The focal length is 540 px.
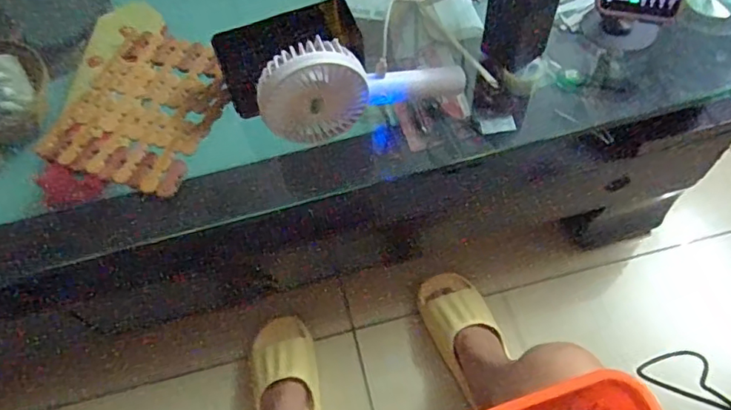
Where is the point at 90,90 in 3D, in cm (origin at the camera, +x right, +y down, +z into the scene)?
(-31.0, -12.9, 61.5)

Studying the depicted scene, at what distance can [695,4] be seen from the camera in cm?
65.5

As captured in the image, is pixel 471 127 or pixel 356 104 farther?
pixel 471 127

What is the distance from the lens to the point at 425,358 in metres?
0.908

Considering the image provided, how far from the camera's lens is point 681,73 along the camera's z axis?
0.732 meters

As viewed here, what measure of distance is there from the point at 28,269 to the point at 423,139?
1.976 ft

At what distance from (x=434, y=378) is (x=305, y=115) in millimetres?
548

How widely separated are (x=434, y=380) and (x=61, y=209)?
633 millimetres

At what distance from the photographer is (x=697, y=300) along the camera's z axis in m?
1.280

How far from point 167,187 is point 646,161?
2.304 ft

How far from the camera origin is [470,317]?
0.876 meters

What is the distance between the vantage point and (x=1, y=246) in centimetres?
76.8

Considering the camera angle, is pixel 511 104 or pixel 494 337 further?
pixel 494 337

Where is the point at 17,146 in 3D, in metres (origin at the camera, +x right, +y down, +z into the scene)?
(-0.483, -0.081, 0.755)

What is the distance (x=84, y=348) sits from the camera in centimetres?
83.0

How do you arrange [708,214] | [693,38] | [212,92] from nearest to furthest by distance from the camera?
1. [212,92]
2. [693,38]
3. [708,214]

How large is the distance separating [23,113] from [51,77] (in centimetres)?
12.4

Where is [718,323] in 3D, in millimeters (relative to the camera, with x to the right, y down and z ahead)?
(819, 275, 1265)

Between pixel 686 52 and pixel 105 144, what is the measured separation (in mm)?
719

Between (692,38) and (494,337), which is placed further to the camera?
(494,337)

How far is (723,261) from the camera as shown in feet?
3.940

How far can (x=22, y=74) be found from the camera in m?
0.827

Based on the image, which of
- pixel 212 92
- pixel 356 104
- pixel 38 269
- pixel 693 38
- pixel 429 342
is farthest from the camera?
pixel 429 342
